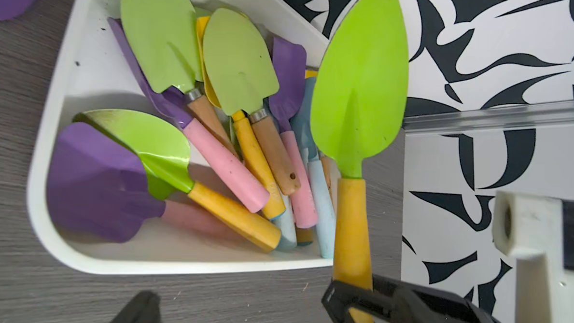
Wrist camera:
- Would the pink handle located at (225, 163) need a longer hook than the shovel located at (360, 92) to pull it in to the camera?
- Yes.
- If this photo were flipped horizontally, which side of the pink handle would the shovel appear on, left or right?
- Left.
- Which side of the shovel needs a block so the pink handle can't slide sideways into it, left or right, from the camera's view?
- Left.
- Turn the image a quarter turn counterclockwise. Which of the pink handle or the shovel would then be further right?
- The pink handle.
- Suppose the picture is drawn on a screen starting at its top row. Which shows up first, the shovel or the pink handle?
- The shovel.
